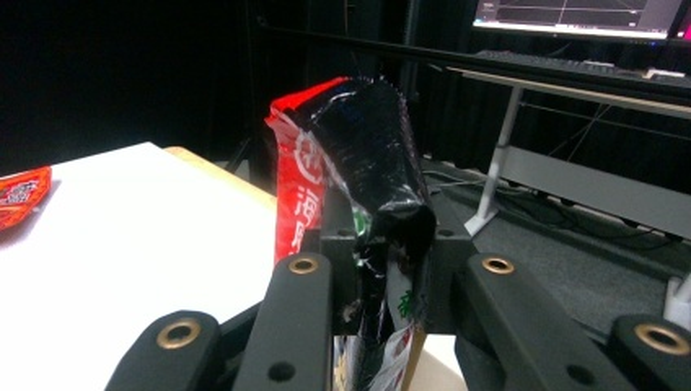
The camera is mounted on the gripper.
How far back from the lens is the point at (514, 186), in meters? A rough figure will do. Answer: 2.02 m.
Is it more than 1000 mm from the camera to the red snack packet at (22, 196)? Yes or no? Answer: No.
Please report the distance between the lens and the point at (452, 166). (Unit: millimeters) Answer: 2224 mm.
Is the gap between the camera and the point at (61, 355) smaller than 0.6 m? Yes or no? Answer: Yes.
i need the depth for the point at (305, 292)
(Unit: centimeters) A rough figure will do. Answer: 6 cm.
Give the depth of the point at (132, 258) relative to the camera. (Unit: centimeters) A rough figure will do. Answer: 41 cm.
